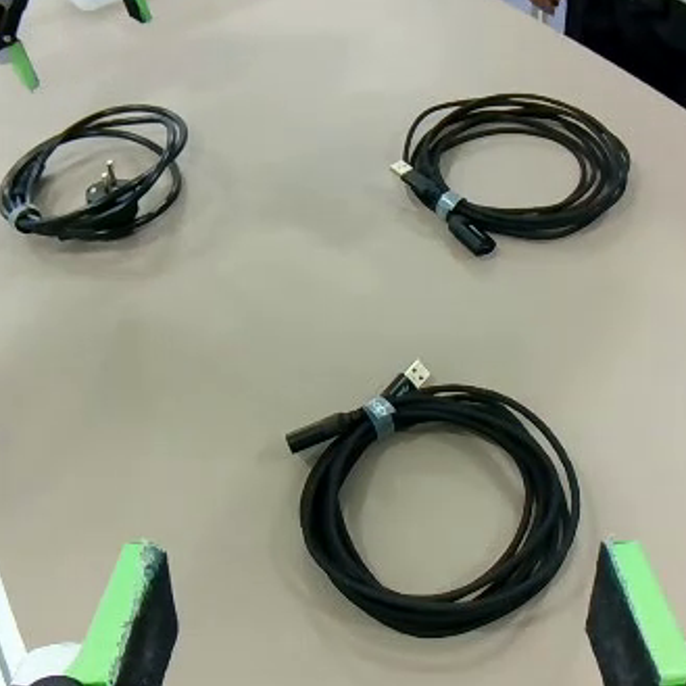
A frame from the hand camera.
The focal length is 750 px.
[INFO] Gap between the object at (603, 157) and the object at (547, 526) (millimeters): 105
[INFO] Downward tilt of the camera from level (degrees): 51
